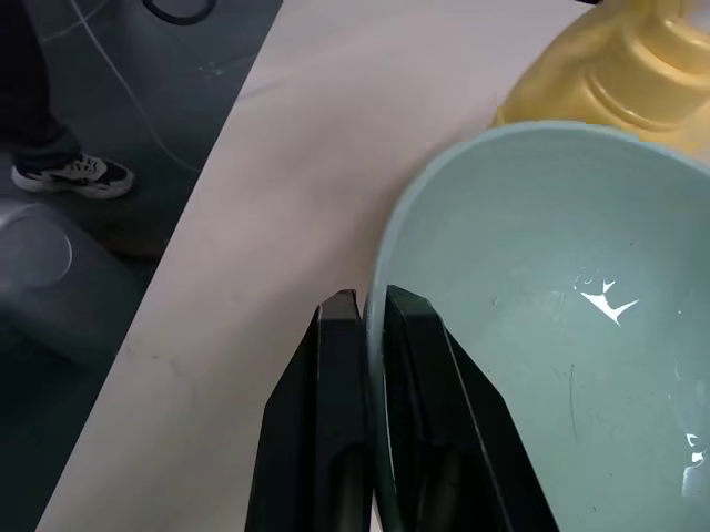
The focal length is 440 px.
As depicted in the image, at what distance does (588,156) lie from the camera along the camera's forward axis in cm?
12.4

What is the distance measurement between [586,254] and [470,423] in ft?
0.338

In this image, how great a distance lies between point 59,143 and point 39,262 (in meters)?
0.774

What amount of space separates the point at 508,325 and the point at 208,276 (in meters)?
0.147

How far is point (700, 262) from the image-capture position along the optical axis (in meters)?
0.133

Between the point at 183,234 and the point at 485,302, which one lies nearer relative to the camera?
the point at 485,302

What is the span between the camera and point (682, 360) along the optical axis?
13.8 cm

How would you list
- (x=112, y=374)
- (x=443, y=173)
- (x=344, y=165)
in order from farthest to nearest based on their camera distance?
(x=344, y=165)
(x=112, y=374)
(x=443, y=173)

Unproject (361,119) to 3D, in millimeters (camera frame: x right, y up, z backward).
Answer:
(8, 100, -297)

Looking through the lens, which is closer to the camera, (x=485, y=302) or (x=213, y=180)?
(x=485, y=302)

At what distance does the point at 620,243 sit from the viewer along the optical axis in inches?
5.50

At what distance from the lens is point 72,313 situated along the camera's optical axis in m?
0.343

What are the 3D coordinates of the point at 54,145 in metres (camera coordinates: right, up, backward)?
(-0.618, 0.252, -0.908)

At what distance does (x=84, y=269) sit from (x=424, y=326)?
1.146 ft

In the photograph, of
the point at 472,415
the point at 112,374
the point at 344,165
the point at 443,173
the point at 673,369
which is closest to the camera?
the point at 472,415

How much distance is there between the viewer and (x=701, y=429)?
134 mm

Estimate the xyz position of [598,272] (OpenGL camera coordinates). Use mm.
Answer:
(82, -2, -143)

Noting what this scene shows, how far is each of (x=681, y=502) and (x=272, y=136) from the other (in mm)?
260

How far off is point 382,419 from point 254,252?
6.69 inches

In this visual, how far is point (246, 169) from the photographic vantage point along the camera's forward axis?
26.1cm

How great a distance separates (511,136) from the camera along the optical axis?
109 mm

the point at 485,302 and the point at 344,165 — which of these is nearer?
the point at 485,302

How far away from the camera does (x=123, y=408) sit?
183mm
